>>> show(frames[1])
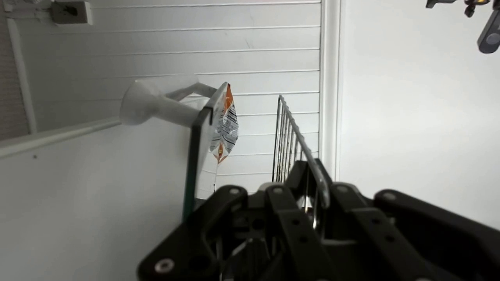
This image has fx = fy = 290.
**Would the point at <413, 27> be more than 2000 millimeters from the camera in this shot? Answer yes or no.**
No

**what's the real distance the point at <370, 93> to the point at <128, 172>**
~1128 millimeters

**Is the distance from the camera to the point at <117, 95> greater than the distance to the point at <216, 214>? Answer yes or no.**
Yes

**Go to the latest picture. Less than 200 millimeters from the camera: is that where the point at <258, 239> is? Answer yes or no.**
Yes

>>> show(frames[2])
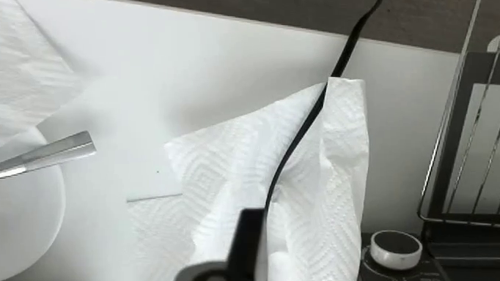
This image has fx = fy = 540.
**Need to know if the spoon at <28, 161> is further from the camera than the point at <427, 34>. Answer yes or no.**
No

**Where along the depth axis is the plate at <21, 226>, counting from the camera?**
~479 millimeters

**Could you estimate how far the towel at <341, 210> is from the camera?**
~414 millimeters

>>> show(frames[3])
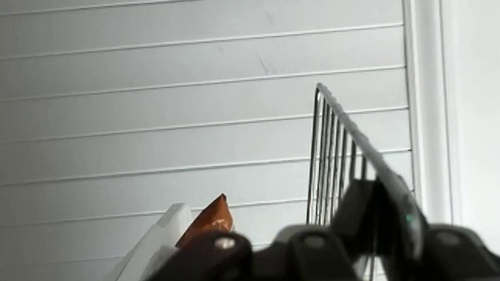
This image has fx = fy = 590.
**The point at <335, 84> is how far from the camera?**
~1172 millimeters

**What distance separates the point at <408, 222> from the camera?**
~137 millimeters

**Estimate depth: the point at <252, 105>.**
~1179 millimeters

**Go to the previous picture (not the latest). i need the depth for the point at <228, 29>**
~450 millimeters

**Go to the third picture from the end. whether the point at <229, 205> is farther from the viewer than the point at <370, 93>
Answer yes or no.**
No

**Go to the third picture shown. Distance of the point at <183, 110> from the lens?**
~1180 millimeters

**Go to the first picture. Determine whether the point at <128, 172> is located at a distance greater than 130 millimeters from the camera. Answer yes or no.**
Yes

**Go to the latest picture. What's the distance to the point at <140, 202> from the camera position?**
~1199 millimeters

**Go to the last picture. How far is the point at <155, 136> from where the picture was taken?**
~1185 millimeters

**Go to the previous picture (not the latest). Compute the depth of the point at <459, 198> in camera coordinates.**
~463 millimeters

